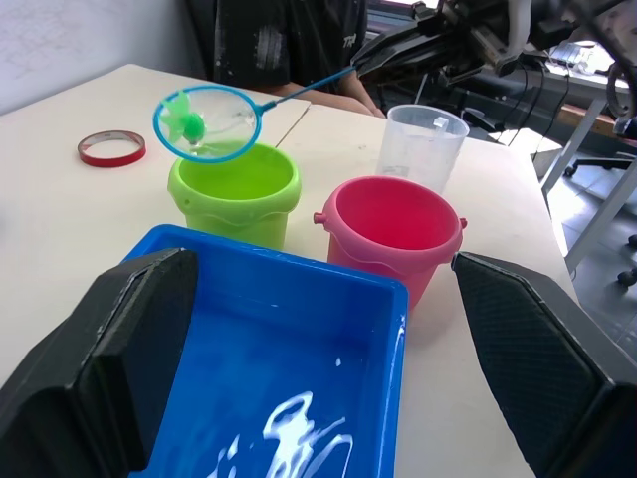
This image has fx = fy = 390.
- estimated depth of the surface at x=563, y=393: 6 cm
- d(the surface at x=217, y=60, the surface at x=31, y=84): 37 cm
- the surface at x=243, y=393 → the surface at x=530, y=30 length: 31 cm
- the surface at x=263, y=414 z-depth: 26 cm
- distance from camera to the surface at x=354, y=375: 29 cm
